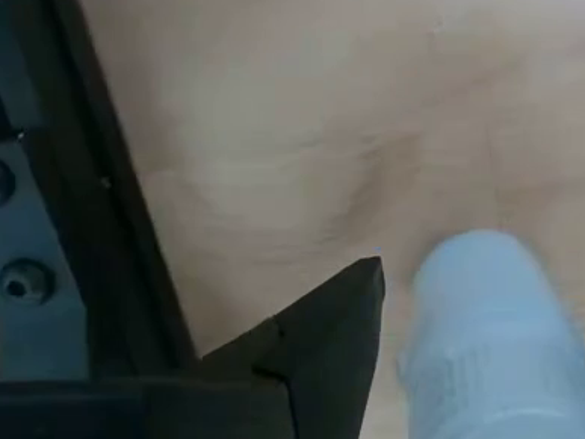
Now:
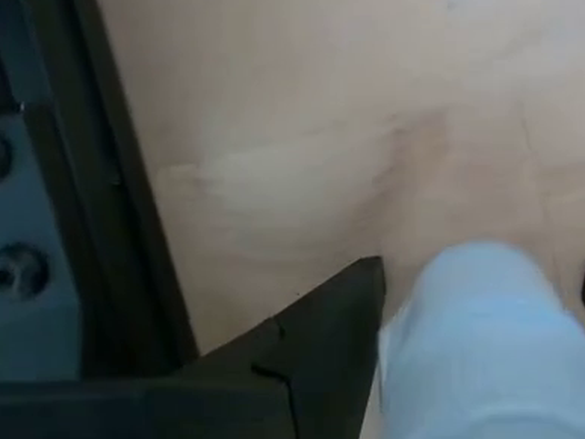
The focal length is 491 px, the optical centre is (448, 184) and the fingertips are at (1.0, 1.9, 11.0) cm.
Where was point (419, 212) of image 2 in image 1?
[390, 224]
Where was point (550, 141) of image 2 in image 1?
[514, 168]
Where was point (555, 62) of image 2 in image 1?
[524, 97]
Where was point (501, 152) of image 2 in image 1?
[468, 174]
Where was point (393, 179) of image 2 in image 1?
[368, 193]
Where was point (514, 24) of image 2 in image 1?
[491, 60]
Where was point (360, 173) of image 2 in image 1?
[337, 186]
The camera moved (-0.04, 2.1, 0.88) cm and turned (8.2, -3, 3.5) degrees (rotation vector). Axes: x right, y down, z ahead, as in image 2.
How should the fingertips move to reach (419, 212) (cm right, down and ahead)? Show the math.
In image 1: (390, 224)
Lens distortion: small
With the camera's turn undone = (390, 224) rotated by (-8.2, 3, -3.5) degrees = (420, 298)
Parallax in y = 298 - 212 = 86 px
Pixels from centre = 298 - 184 = 114 px
Depth = (focal length · move down - pixels from centre · move ahead) / parallax = (491 · 2.1 - 114 · 0.88) / 86 = (1031.1 - 100.32) / 86 = 930.78 / 86 = 10.8 cm
Right of the camera = (x - centre x) · depth / focal length = (419 - 448) · 10.8 / 491 = -0.6 cm
Down from the camera = (y - centre y) · depth / focal length = (212 - 184) · 10.8 / 491 = 0.6 cm
Offset = (right, down, depth) - fingertips = (-0.6, 0.6, 10.8) - (1.0, 1.9, 11.0) = (-1.6, -1.3, -0.2) cm
Between the fingers? maybe
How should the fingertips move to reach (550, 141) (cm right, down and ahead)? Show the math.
In image 1: (514, 168)
Lens distortion: small
With the camera's turn undone = (514, 168) rotated by (-8.2, 3, -3.5) degrees = (542, 234)
Parallax in y = 234 - 141 = 93 px
Pixels from centre = 234 - 184 = 50 px
Depth = (focal length · move down - pixels from centre · move ahead) / parallax = (491 · 2.1 - 50 · 0.88) / 93 = (1031.1 - 44) / 93 = 987.1 / 93 = 10.6 cm
Right of the camera = (x - centre x) · depth / focal length = (550 - 448) · 10.6 / 491 = 2.2 cm
Down from the camera = (y - centre y) · depth / focal length = (141 - 184) · 10.6 / 491 = -0.9 cm
Offset = (right, down, depth) - fingertips = (2.2, -0.9, 10.6) - (1.0, 1.9, 11.0) = (1.2, -2.8, -0.4) cm
Between the fingers? no
